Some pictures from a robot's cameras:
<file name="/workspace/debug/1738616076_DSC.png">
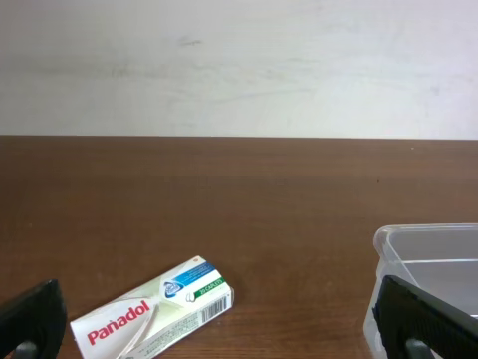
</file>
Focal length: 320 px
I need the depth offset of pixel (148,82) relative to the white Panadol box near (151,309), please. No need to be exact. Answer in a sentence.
The extra depth of pixel (148,82) over the white Panadol box near (151,309) is 13 inches.
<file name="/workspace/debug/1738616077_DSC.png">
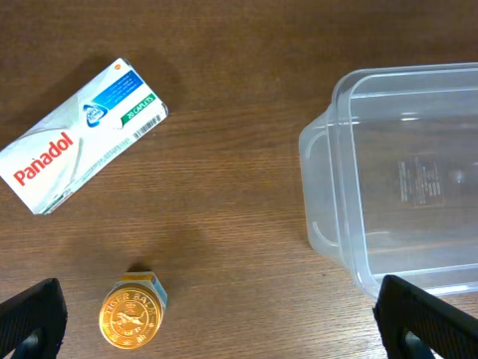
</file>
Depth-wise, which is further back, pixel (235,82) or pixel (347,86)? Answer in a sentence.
Of pixel (235,82) and pixel (347,86), the one farther from the camera is pixel (235,82).
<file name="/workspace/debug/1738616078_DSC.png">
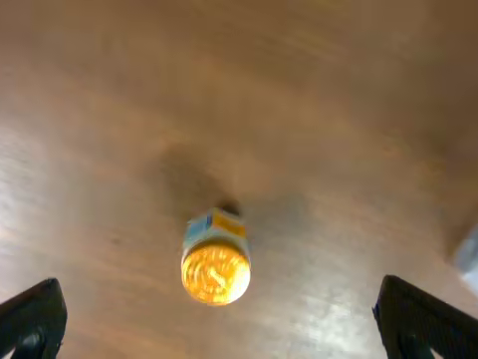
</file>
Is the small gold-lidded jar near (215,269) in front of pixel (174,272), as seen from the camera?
yes
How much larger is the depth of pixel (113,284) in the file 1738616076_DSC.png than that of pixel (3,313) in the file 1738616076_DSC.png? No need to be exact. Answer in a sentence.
Relative to the camera, pixel (113,284) in the file 1738616076_DSC.png is deeper than pixel (3,313) in the file 1738616076_DSC.png by 9 inches.
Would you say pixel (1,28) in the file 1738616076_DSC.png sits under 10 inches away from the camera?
no
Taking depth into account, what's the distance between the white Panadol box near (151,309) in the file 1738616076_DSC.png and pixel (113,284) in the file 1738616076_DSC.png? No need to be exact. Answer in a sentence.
The distance separating the white Panadol box near (151,309) in the file 1738616076_DSC.png and pixel (113,284) in the file 1738616076_DSC.png is roughly 3 inches.
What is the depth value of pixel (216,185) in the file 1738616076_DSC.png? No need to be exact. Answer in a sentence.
The distance between the lens and pixel (216,185) in the file 1738616076_DSC.png is 19 inches.
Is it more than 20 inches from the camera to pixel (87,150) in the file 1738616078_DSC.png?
no
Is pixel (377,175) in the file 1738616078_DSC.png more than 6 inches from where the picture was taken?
yes
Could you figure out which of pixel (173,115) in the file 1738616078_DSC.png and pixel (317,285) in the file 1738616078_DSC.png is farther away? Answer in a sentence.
For pixel (173,115) in the file 1738616078_DSC.png versus pixel (317,285) in the file 1738616078_DSC.png, the deeper object is pixel (317,285) in the file 1738616078_DSC.png.
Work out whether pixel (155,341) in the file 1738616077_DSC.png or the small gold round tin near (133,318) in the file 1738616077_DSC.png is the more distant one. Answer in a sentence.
Of pixel (155,341) in the file 1738616077_DSC.png and the small gold round tin near (133,318) in the file 1738616077_DSC.png, the one with the larger depth is pixel (155,341) in the file 1738616077_DSC.png.
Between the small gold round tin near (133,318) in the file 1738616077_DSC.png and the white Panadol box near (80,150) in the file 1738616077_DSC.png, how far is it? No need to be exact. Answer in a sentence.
The white Panadol box near (80,150) in the file 1738616077_DSC.png and the small gold round tin near (133,318) in the file 1738616077_DSC.png are 5 inches apart.
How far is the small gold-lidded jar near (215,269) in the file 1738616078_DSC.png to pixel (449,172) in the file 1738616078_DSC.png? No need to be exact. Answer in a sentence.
From the small gold-lidded jar near (215,269) in the file 1738616078_DSC.png to pixel (449,172) in the file 1738616078_DSC.png it is 7 inches.
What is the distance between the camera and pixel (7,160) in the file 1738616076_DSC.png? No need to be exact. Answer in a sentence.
Looking through the camera, pixel (7,160) in the file 1738616076_DSC.png is about 20 inches away.
